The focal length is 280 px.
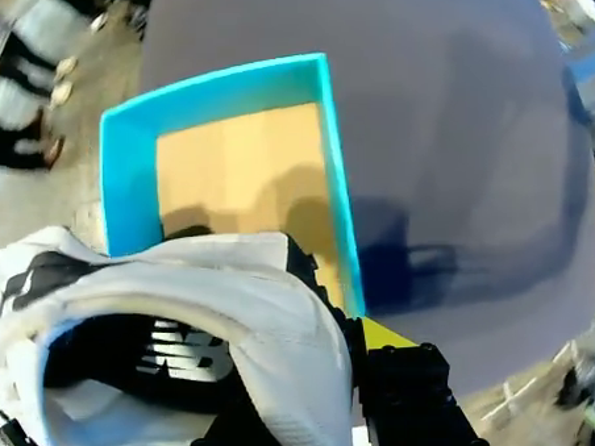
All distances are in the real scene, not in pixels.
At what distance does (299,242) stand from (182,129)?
0.867 feet

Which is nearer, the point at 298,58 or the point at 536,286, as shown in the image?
the point at 298,58

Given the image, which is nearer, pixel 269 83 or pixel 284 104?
pixel 269 83

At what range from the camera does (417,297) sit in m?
0.409

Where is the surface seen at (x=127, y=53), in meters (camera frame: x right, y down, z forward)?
(-1.077, -0.976, 1.207)

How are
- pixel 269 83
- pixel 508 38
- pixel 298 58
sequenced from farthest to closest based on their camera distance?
1. pixel 508 38
2. pixel 269 83
3. pixel 298 58

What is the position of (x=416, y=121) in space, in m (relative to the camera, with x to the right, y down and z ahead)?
(0.186, -0.162, 0.393)

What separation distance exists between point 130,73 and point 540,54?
5.888ft

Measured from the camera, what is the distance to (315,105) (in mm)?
396

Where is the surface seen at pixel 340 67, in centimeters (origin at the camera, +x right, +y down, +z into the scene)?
(6.2, -25.1, 39.6)

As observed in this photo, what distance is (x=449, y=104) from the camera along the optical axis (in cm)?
38.6

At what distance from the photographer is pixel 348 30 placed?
1.281 feet

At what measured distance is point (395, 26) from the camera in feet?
1.257

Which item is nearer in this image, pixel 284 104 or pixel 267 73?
pixel 267 73

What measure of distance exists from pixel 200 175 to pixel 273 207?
5.01 inches

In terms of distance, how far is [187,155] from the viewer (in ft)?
1.361

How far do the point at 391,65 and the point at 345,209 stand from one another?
296 millimetres

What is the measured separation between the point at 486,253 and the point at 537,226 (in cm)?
13.9

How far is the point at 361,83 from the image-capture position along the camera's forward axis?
395 millimetres

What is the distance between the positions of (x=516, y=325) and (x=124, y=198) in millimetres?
712

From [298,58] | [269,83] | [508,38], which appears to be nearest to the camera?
[298,58]

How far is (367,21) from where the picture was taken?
15.21 inches

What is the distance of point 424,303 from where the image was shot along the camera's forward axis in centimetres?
40.9
